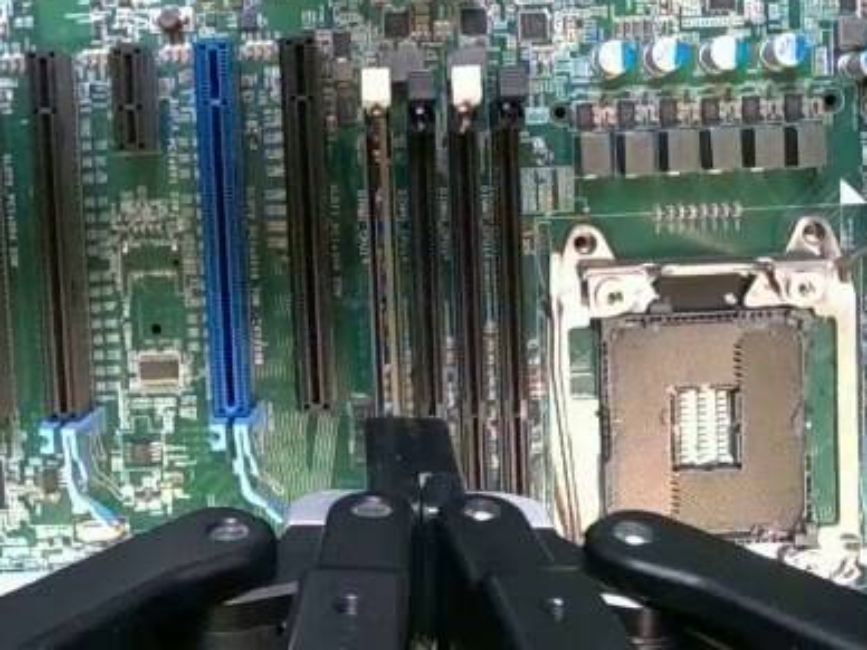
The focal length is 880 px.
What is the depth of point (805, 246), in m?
0.215
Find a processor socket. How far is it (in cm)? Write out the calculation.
Pixel: (707, 409)
Opposite edges: (570, 387), (858, 383)
Span in the image = sqrt((858 - 570)^2 + (387 - 383)^2) = 288 px
Real span: about 7.1 cm
Depth = focal length * real span / span in the image = 880 * 7.1 / 288 = 21.7 cm
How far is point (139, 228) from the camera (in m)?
0.220
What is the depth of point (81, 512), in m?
0.223
